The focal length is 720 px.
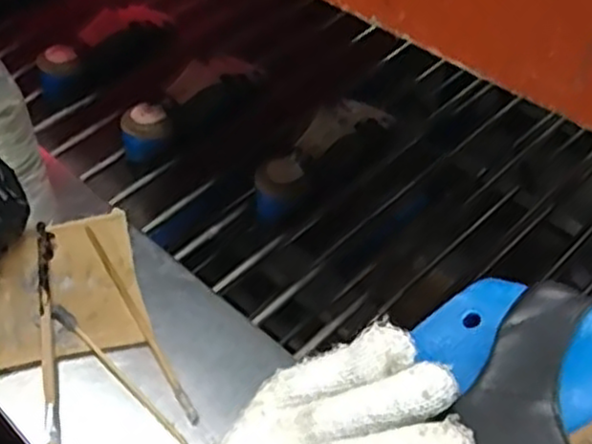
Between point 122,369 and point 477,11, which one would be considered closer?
point 477,11

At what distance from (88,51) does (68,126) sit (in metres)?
0.114

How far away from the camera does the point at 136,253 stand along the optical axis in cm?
80.0

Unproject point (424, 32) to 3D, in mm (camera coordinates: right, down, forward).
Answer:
(69, -104, 409)

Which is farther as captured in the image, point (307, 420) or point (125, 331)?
point (125, 331)

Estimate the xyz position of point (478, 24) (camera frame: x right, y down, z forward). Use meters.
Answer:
(0.092, -0.100, 0.383)

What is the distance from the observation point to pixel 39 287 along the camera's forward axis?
728mm

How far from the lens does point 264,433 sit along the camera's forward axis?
0.264 metres

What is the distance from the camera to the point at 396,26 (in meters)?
0.420

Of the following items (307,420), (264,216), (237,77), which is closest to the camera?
(307,420)

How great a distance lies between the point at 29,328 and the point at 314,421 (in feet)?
1.716

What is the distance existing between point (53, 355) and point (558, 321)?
550 millimetres

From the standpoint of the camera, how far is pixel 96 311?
0.721m

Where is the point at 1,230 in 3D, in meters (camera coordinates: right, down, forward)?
(-0.304, 0.008, 0.717)

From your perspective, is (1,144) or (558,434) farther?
(1,144)

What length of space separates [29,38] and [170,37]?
9.67 inches

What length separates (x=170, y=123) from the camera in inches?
37.15

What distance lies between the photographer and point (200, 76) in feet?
3.215

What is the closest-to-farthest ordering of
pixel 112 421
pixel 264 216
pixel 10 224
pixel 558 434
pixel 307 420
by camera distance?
pixel 558 434 < pixel 307 420 < pixel 112 421 < pixel 10 224 < pixel 264 216

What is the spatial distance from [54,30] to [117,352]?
715 millimetres

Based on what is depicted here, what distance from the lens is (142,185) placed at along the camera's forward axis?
939 mm

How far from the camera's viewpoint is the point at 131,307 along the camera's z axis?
0.732 metres

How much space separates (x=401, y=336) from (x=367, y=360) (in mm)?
15
